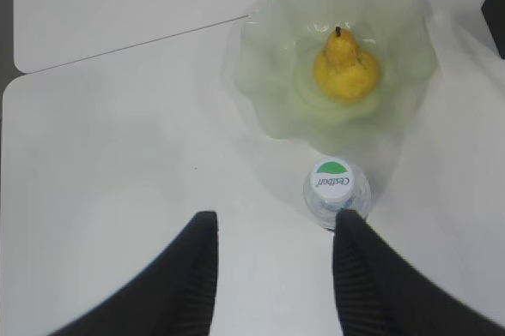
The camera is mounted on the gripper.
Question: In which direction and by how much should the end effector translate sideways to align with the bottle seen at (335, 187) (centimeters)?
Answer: right by 4.6 centimeters

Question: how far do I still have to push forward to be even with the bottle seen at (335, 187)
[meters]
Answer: 0.165 meters

